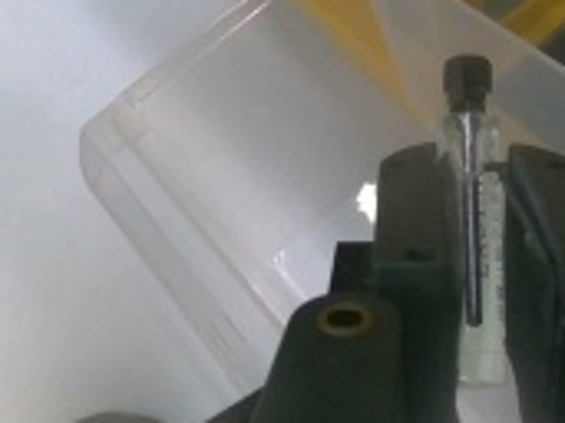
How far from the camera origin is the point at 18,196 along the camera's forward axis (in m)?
0.300

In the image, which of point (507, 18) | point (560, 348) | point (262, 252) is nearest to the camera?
point (560, 348)

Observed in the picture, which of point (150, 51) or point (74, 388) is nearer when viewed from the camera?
point (74, 388)

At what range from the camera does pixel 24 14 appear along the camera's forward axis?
35.8 centimetres

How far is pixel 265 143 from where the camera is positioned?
0.271 meters

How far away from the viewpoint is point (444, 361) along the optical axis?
79mm

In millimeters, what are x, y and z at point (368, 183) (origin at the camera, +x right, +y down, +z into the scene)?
(30, -10, 248)

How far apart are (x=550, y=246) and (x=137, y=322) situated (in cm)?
19.6

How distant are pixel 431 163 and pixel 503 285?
18mm

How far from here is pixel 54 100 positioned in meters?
0.321

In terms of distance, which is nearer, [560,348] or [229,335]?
[560,348]

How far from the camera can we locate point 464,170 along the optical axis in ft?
0.286

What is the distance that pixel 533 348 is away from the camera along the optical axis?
81 millimetres

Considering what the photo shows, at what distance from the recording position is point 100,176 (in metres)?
0.149

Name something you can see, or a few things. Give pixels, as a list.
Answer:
- clear drawer [252,176]
- small clear glass vial [474,196]

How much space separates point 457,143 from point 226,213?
17.8 centimetres

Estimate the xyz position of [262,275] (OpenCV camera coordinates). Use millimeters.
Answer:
(-5, 21, 245)

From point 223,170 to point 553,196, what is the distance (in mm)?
199
